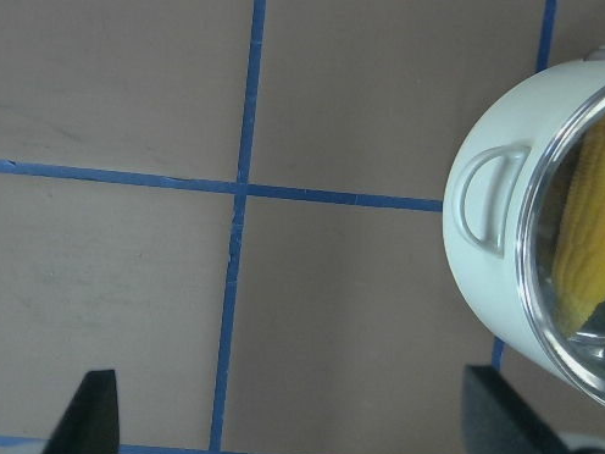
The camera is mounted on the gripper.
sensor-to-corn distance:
40.6 centimetres.
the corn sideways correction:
Right 24.0 centimetres.
